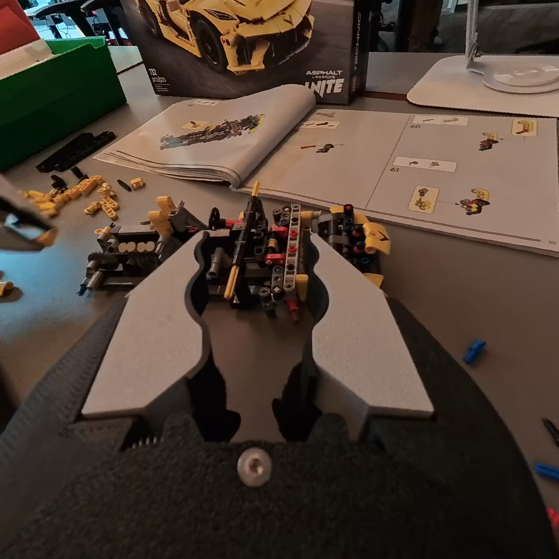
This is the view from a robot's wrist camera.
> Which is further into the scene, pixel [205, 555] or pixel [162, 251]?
pixel [162, 251]
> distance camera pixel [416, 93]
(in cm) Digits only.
38.0
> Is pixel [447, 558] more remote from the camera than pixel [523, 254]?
No
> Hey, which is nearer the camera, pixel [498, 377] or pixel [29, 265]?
pixel [498, 377]
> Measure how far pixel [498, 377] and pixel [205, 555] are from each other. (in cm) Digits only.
17.8
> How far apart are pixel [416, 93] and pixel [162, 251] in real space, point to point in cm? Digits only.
38.7
